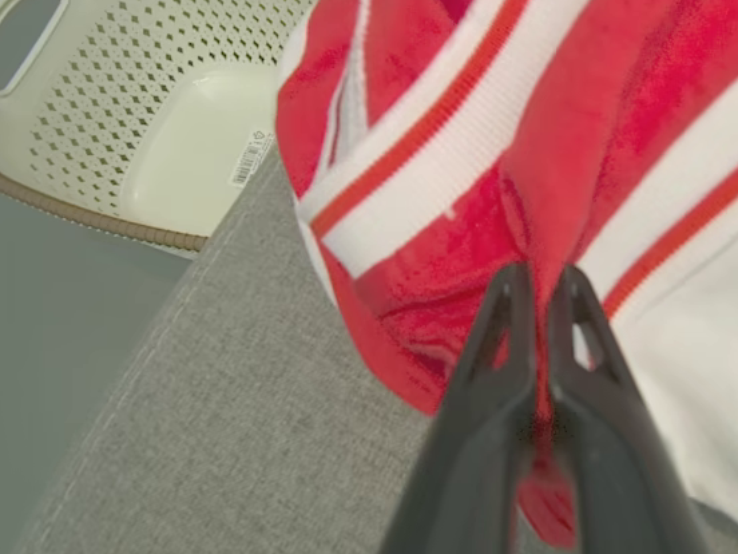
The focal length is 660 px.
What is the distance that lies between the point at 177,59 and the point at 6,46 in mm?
126

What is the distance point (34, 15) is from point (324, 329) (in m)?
0.55

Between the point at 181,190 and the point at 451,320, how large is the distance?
552mm

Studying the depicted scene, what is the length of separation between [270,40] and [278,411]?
52.8cm

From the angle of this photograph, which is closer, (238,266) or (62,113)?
(238,266)

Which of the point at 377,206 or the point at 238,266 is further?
the point at 238,266

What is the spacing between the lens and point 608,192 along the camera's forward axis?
10.7 centimetres

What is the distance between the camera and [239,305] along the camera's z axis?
0.20 metres

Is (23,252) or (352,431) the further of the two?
(23,252)

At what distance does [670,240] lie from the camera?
0.332ft

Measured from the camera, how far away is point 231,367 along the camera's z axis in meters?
0.19

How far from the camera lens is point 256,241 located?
20.1 cm

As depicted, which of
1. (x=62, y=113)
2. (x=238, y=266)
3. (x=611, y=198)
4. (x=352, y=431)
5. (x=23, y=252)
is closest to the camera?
(x=611, y=198)

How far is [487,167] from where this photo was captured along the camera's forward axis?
0.12m

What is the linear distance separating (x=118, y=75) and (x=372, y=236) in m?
0.59

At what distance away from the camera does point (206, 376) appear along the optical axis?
0.627ft

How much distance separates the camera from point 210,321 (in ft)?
0.65

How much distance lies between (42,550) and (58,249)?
0.54 metres

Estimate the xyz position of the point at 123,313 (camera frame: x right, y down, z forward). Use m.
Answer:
(-0.206, 0.031, 0.650)

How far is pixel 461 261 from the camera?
120 millimetres

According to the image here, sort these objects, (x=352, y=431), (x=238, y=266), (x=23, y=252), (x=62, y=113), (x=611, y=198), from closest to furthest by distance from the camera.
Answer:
1. (x=611, y=198)
2. (x=352, y=431)
3. (x=238, y=266)
4. (x=62, y=113)
5. (x=23, y=252)

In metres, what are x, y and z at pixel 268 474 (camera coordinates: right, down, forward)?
(-0.023, 0.048, 0.173)

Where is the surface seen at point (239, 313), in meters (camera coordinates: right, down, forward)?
(-0.033, 0.010, 0.194)
